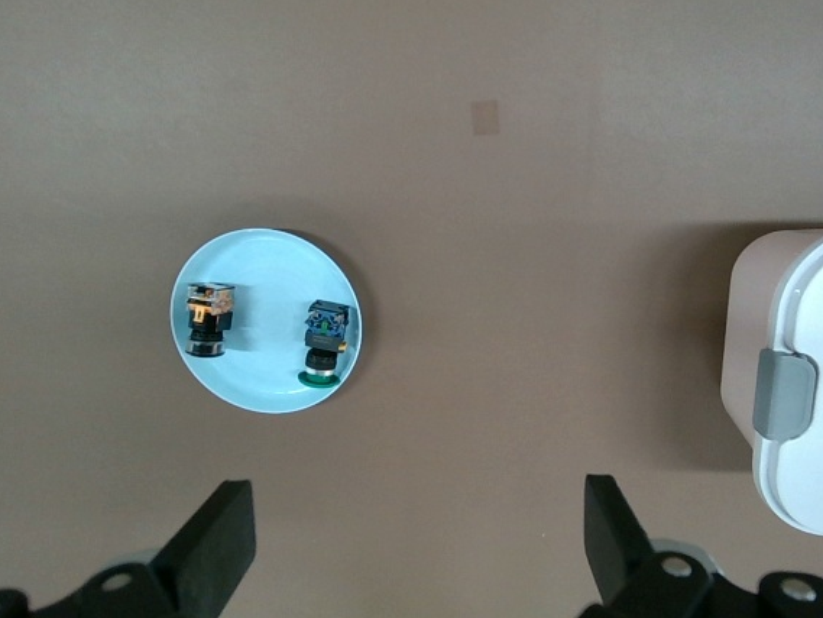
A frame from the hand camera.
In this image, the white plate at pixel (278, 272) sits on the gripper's left.
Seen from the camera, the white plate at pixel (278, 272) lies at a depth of 20.9 inches.
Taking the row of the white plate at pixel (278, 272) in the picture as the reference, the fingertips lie below it.
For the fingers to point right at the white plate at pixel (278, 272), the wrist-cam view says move up.
